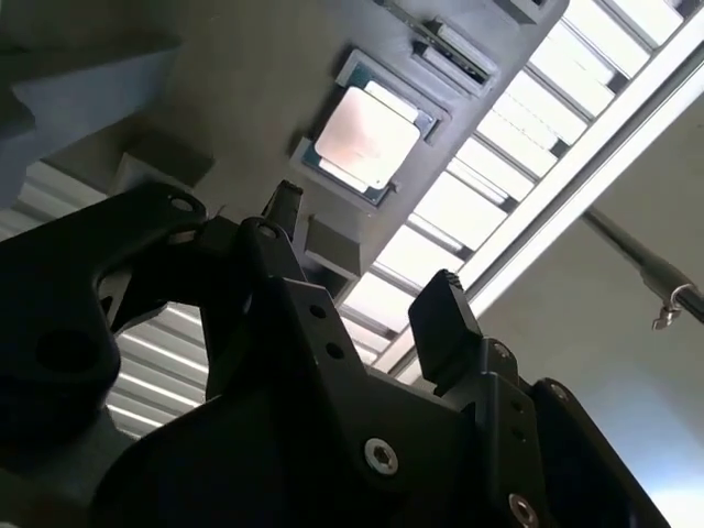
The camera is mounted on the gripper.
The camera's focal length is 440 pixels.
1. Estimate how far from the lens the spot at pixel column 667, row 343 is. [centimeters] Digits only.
144.4
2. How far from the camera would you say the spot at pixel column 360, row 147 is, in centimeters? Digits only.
21.6
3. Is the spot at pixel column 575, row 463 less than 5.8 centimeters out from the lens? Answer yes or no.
No
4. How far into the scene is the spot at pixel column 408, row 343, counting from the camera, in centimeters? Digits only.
31.1
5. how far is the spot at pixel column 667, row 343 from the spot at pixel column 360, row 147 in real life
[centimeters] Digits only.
165.2
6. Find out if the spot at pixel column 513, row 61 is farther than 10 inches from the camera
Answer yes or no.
No
